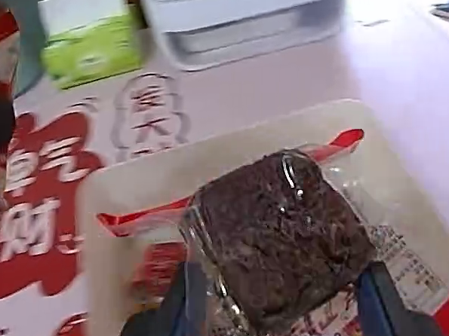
(1) What's the distance to the green packet at x=96, y=50 from the camera position? Answer in a sentence.
Solution: Its depth is about 22 inches.
(2) Does a 0.77 inches opening suffice to grasp the dark brown cake across its width? True or false?
Solution: false
